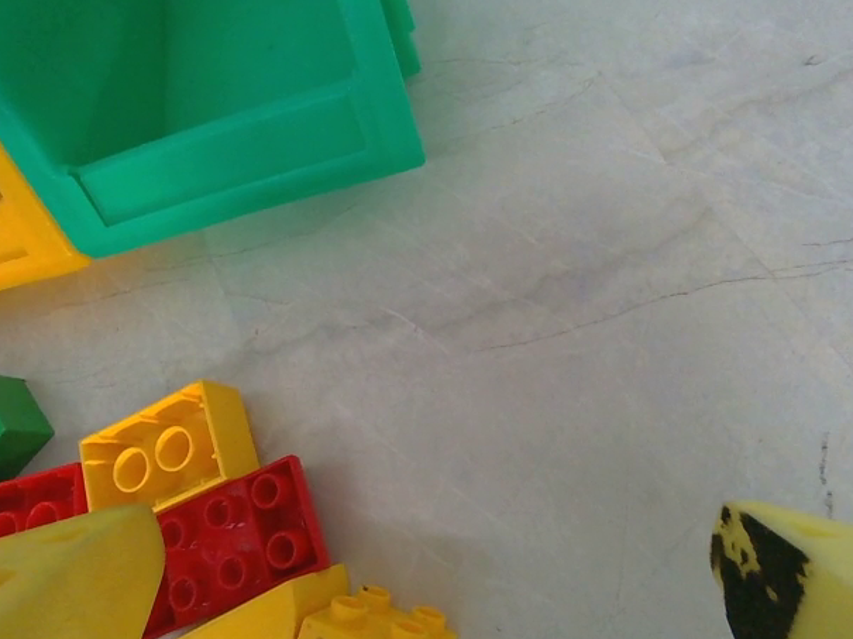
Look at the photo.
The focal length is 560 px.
Q: Held up as a printed transparency and seen from its reverse side, which side of the green brick at pixel (17, 428) would the small red plastic lego brick at pixel (246, 536) be on, right or left?
[A] left
[B] right
A: A
Q: Viewing this image upside down (turned, not mirrored), which side of the green brick at pixel (17, 428) is the small red plastic lego brick at pixel (246, 536) on, right or left?
[A] left
[B] right
A: A
